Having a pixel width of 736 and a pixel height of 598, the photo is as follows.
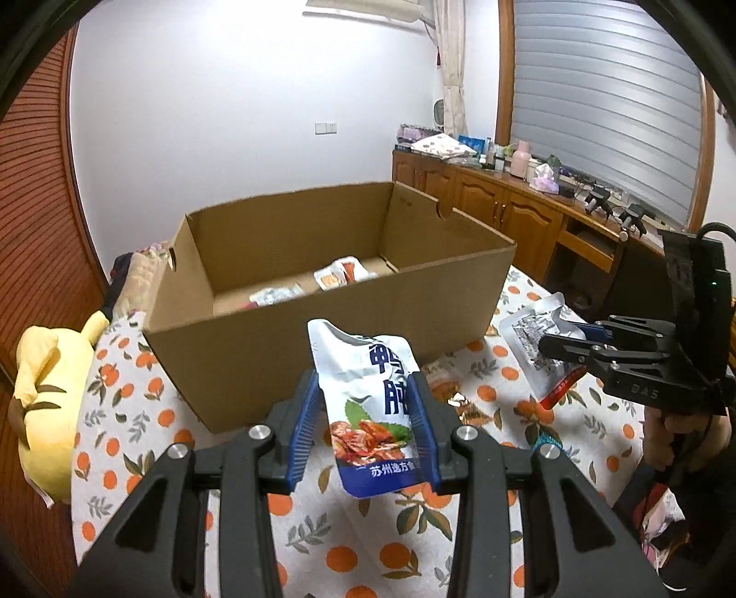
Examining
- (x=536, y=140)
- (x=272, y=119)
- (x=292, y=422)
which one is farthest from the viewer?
(x=272, y=119)

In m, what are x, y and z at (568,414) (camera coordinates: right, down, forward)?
(0.208, 0.112, 0.221)

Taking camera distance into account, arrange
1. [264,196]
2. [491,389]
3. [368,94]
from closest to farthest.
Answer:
[491,389], [264,196], [368,94]

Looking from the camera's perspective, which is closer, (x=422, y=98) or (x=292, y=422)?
(x=292, y=422)

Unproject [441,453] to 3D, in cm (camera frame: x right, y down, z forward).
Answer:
(2.2, 4.4, 7.4)

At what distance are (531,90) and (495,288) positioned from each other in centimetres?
197.7

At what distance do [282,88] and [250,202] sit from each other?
1813mm

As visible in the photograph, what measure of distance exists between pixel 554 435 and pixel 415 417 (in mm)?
205

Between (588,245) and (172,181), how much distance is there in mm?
2453

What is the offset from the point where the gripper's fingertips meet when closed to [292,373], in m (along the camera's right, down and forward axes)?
(-0.054, 0.015, 0.067)

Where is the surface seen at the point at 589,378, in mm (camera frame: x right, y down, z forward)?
(270, 88, 254)

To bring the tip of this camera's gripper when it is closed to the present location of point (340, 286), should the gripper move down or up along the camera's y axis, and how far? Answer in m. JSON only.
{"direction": "up", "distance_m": 0.046}

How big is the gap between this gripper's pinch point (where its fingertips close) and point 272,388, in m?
0.101

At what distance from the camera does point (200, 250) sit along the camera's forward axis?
32.1cm

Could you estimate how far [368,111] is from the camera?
1823mm

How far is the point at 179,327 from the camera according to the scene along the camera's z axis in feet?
0.440

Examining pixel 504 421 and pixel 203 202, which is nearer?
pixel 504 421

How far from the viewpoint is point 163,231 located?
1.624m

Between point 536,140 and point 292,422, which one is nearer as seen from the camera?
point 292,422

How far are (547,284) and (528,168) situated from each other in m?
0.698

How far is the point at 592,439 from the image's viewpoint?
0.192 meters

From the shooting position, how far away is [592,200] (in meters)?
0.955

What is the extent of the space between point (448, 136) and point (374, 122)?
59.4cm

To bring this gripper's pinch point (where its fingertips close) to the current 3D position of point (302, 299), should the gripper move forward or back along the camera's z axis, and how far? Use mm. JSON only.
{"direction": "forward", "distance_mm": 30}

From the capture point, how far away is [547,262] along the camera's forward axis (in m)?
1.217

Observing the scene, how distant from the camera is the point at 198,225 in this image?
305mm

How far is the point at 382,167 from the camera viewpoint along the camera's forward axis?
85.83 inches
